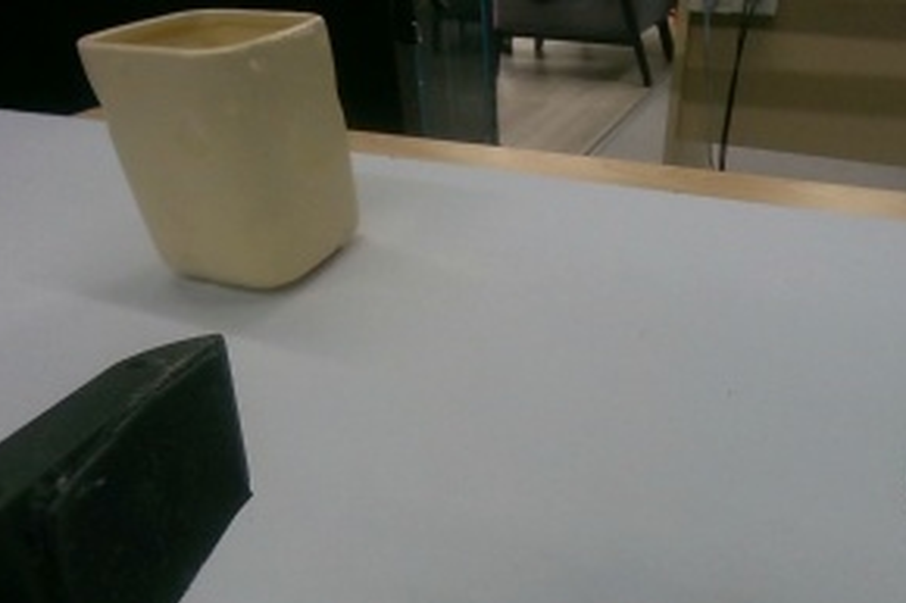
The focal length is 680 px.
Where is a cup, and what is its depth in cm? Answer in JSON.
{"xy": [210, 79], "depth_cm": 26.6}
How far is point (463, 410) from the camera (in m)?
0.259
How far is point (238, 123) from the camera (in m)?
0.278
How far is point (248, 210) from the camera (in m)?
0.301
